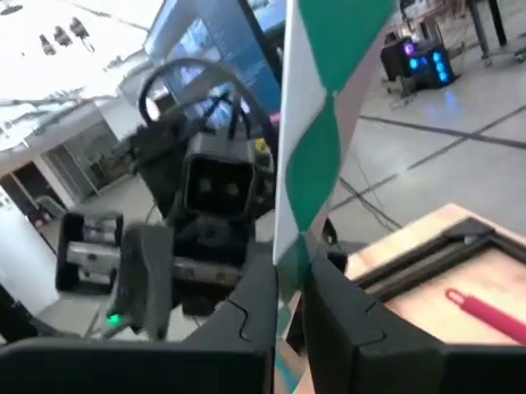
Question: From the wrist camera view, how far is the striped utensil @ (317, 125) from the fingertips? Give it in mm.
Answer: 55 millimetres.

